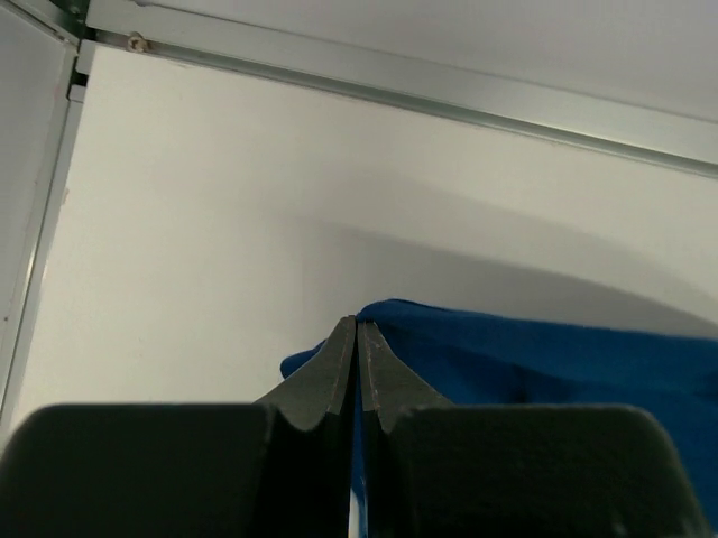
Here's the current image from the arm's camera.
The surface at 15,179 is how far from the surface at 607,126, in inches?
14.5 in.

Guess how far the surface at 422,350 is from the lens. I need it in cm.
22.7 cm.

